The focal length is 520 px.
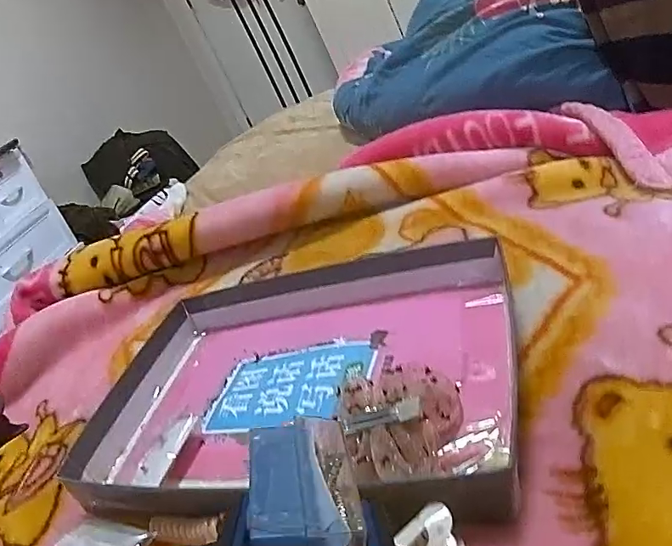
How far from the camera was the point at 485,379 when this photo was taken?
31.1 centimetres

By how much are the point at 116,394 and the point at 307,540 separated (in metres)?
0.350

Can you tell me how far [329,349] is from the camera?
0.395 m

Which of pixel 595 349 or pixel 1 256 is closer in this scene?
pixel 595 349

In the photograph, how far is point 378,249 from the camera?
0.525 metres

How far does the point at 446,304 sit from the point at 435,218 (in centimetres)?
15.7

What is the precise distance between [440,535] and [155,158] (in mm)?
2334

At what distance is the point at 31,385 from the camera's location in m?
0.536

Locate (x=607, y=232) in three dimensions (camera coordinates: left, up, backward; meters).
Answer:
(-0.228, 0.044, -0.399)

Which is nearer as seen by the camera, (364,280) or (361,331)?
(361,331)

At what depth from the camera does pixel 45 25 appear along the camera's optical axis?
2.086m

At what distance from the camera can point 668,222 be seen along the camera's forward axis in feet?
1.238

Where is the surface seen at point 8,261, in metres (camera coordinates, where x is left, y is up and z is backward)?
(1.004, 0.081, -1.396)

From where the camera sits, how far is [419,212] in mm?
550

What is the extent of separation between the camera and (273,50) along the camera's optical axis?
318.7 cm

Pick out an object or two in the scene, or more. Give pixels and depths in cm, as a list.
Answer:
- small blue box (288, 529): 9.5 cm

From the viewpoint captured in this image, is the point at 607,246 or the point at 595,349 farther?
the point at 607,246

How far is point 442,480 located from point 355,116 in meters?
0.792
